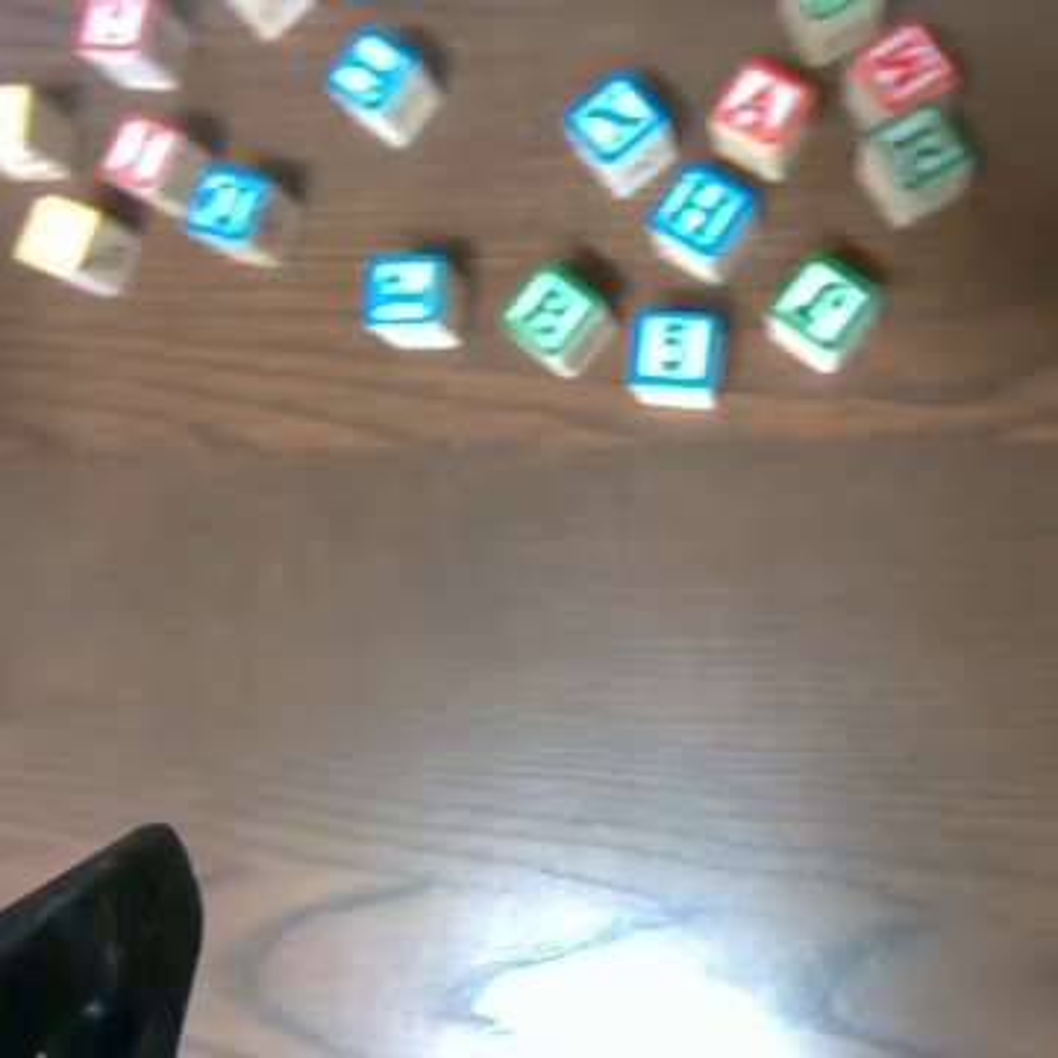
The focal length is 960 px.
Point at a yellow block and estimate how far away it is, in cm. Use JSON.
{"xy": [60, 221], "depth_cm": 41.5}
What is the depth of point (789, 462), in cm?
38.0
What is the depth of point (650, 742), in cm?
37.7
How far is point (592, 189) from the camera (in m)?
0.41
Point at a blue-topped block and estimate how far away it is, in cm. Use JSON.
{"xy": [674, 368], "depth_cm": 36.1}
